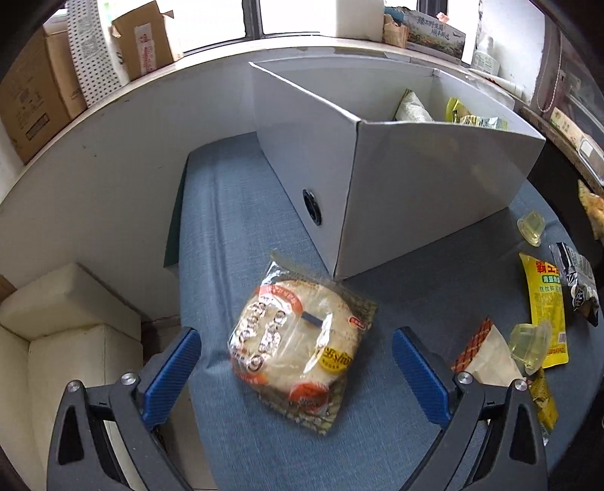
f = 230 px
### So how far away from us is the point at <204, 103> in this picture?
0.25 meters.

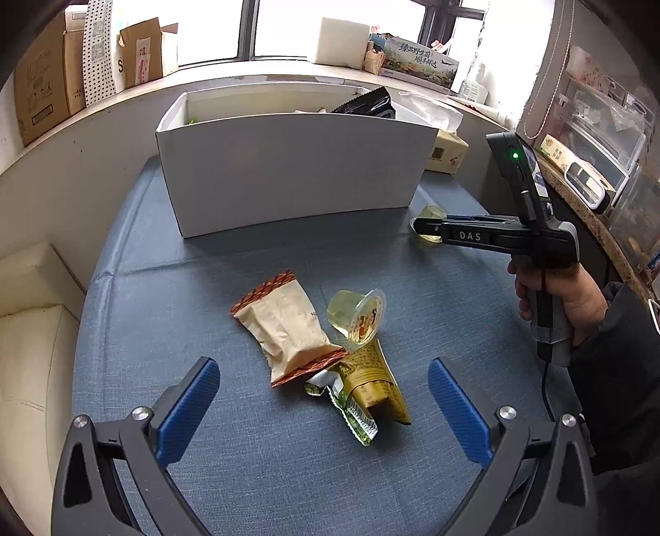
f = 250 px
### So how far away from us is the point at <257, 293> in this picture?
0.20 meters.

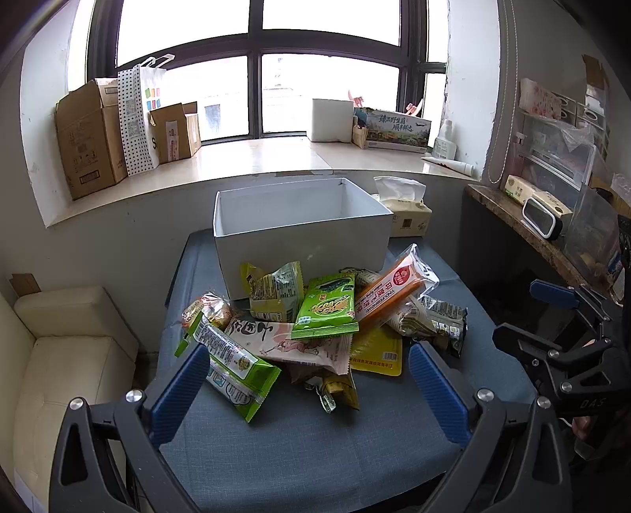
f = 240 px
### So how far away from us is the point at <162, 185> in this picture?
0.50 meters.

